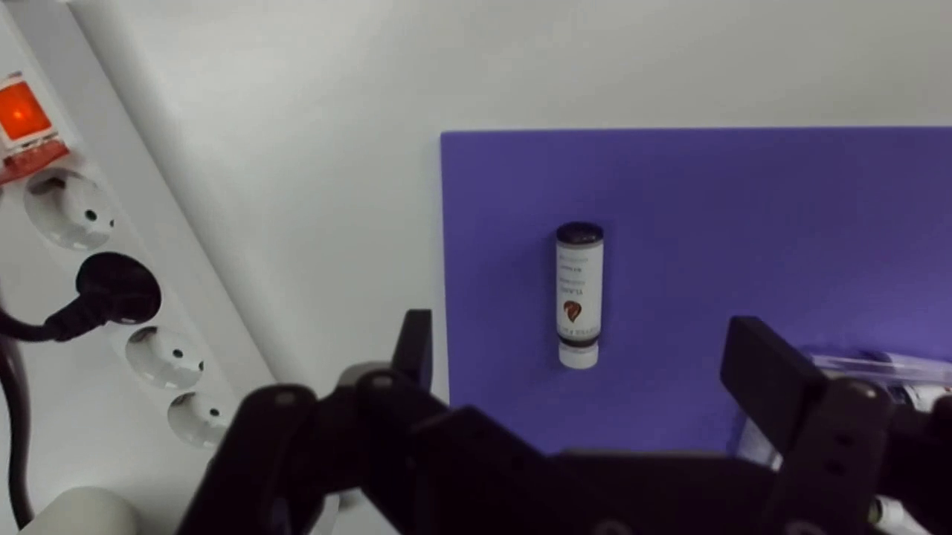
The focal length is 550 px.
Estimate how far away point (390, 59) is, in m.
0.259
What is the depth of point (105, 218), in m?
0.265
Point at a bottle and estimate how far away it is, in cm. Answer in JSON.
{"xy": [580, 236], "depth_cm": 27.2}
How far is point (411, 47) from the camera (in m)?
0.257
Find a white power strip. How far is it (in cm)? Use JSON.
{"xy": [140, 365], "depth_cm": 28.7}
